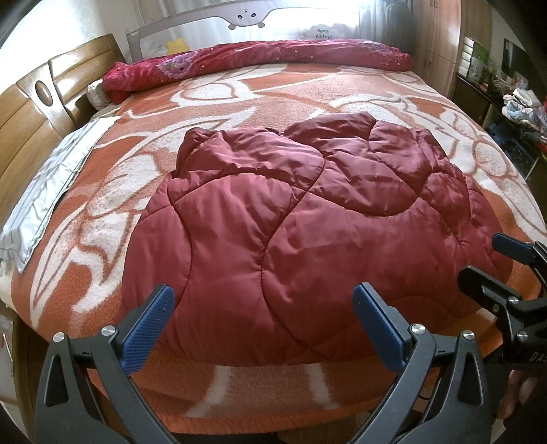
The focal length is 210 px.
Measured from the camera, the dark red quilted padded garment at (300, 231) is 16.5 centimeters away.
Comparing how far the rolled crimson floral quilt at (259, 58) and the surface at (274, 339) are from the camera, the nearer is the surface at (274, 339).
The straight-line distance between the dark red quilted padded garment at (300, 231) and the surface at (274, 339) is 8.6 centimeters.
